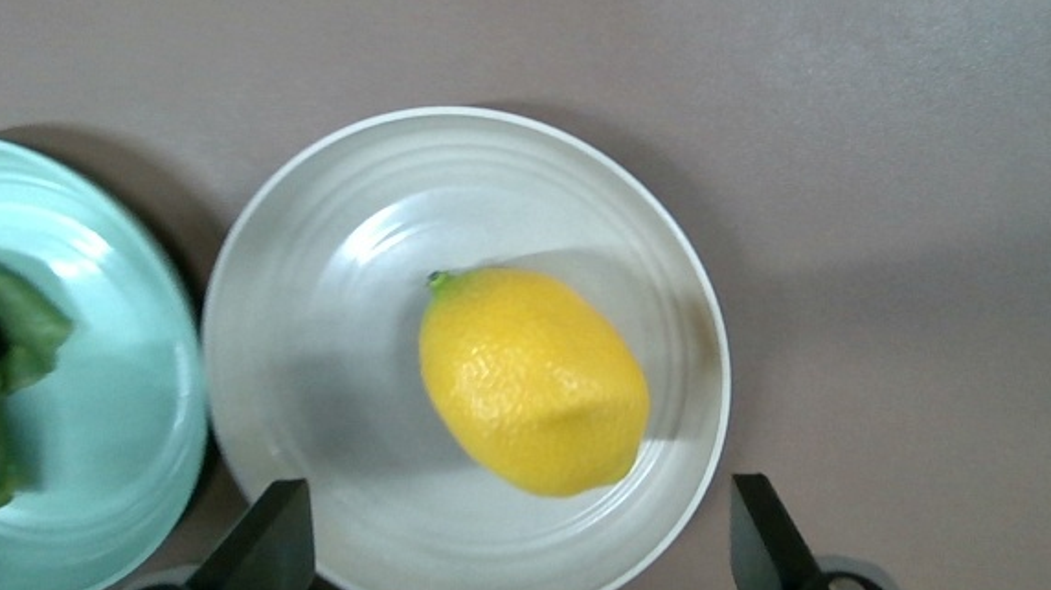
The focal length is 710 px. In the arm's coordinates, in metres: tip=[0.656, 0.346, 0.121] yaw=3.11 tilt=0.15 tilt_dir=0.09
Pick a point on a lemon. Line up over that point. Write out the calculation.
Lemon: pixel (535, 381)
Going straight down, the gripper lands at: (555, 406)
Error right in the image ≈ -0.006 m
Error up in the image ≈ 0.007 m
Image right, in the arm's axes = (cos(yaw), sin(yaw)) = (cos(3.11), sin(3.11)) = (-1.000, 0.032)
Image up, in the arm's axes = (-sin(yaw), cos(yaw)) = (-0.032, -1.000)
Move = error right · image right + error up · image up = -0.006 · (-1.000, 0.032) + 0.007 · (-0.032, -1.000) = (0.006, -0.007) m
Target = tip + move = (0.656, 0.346) + (0.006, -0.007) = (0.662, 0.339) m
Distance to move = √(0.006² + (-0.007)²) = 0.009 m
Lined up before the move (within 0.02 m)? 0.009 < 0.02, so yes
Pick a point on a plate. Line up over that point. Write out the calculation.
Plate: pixel (416, 192)
Going straight down, the gripper lands at: (555, 406)
Error right in the image ≈ -0.061 m
Error up in the image ≈ 0.058 m
Image right, in the arm's axes = (cos(yaw), sin(yaw)) = (cos(3.11), sin(3.11)) = (-1.000, 0.032)
Image up, in the arm's axes = (-sin(yaw), cos(yaw)) = (-0.032, -1.000)
Move = error right · image right + error up · image up = -0.061 · (-1.000, 0.032) + 0.058 · (-0.032, -1.000) = (0.059, -0.060) m
Target = tip + move = (0.656, 0.346) + (0.059, -0.060) = (0.715, 0.286) m
Distance to move = √(0.059² + (-0.060)²) = 0.084 m
Lined up before the move (within 0.02 m)? 0.084 ≥ 0.02, so no
